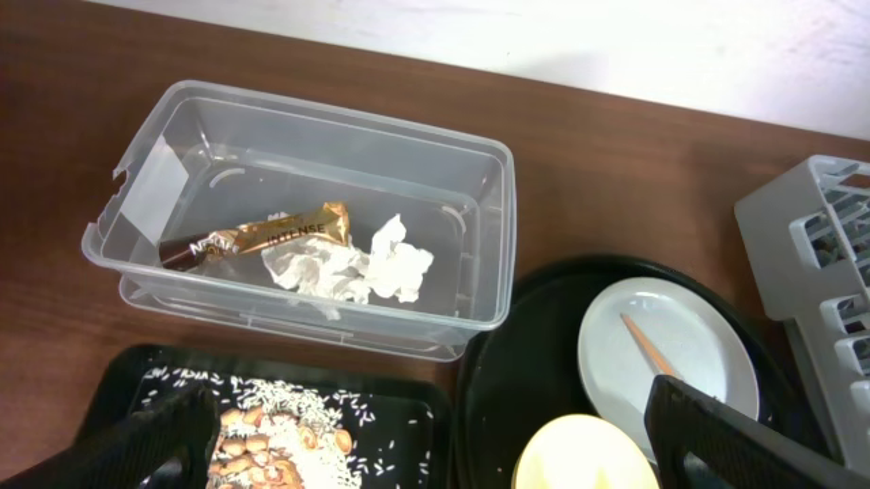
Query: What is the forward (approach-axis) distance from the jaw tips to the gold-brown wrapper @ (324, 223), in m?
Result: That'd be 0.301 meters.
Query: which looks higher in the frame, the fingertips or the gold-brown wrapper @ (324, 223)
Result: The gold-brown wrapper @ (324, 223) is higher in the frame.
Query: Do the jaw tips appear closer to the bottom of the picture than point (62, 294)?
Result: Yes.
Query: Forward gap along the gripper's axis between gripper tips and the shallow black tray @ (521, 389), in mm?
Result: About 245 millimeters.
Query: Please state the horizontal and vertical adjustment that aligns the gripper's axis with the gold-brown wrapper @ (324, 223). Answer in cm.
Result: Move the gripper 10.2 centimeters left and 8.8 centimeters down.
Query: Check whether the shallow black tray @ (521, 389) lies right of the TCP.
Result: yes
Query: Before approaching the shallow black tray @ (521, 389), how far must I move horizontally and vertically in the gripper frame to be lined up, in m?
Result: The in-plane displacement from the gripper axis to the shallow black tray @ (521, 389) amounts to 0.081 meters right and 0.234 meters down.
